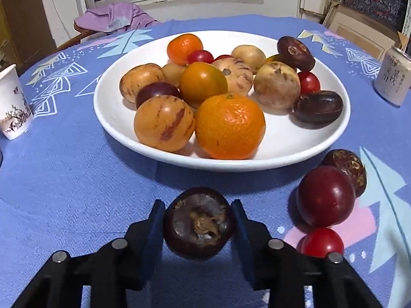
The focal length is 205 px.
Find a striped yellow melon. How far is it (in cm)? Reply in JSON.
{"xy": [164, 122], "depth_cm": 11.2}
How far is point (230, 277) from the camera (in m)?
0.103
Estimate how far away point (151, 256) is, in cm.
8.1
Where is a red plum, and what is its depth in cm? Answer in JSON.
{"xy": [326, 196], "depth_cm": 9.6}
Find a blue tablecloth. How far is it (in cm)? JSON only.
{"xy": [67, 196], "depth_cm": 14.0}
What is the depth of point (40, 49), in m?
0.780
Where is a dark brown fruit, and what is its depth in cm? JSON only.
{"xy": [199, 223], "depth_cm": 10.0}
